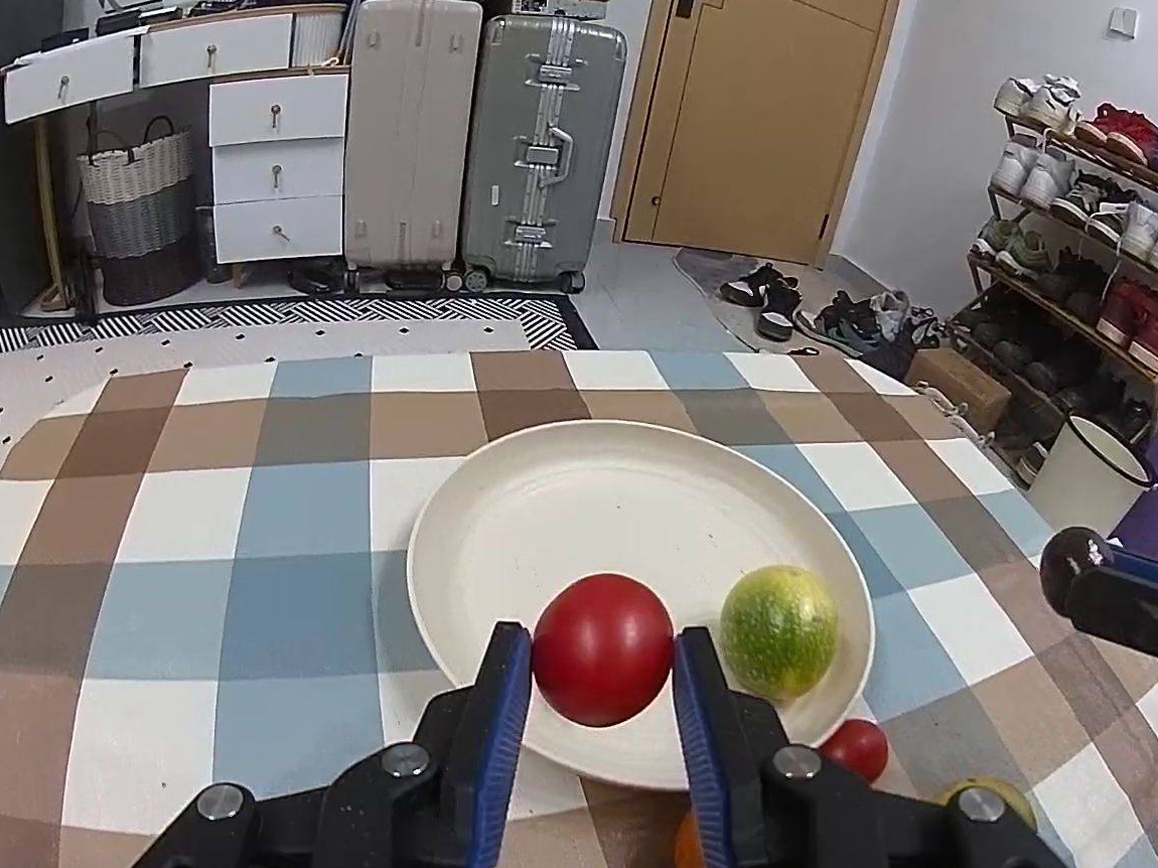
Q: Tell me how wide the red tomato located at x=603, y=643 is.
A: 3.1 centimeters
Q: Checking: how far is the red tomato located at x=603, y=643 from the cream plate located at x=547, y=508?
A: 18.5 centimeters
Q: Range to the red tomato located at x=603, y=643?
A: 11.7 centimeters
